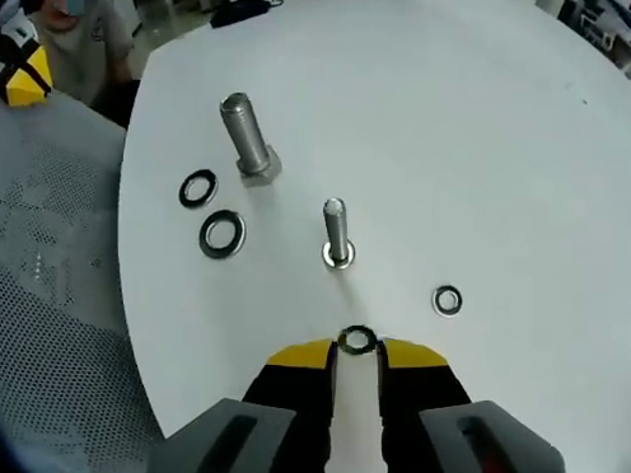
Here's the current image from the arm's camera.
The point at [568, 284] appears at a camera distance of 5.2 inches.
The point at [547, 155] appears at a camera distance of 7.0 inches.
The point at [303, 364] appears at a camera distance of 3.4 inches.
The point at [224, 352] appears at a camera distance of 5.8 inches.
The point at [401, 207] appears at a camera distance of 6.8 inches.
The point at [126, 149] appears at a camera distance of 9.5 inches.
